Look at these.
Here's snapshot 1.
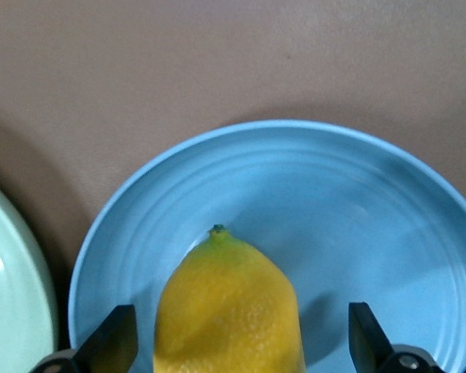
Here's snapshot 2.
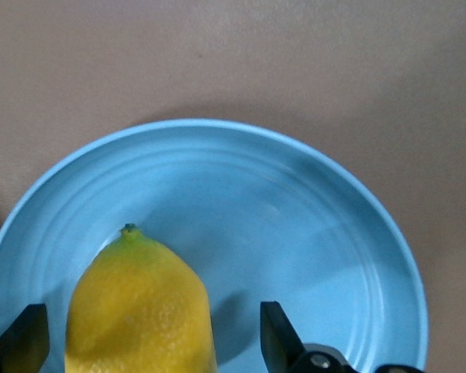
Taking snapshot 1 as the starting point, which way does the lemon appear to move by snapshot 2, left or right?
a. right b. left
b
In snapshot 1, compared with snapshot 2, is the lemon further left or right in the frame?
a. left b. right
b
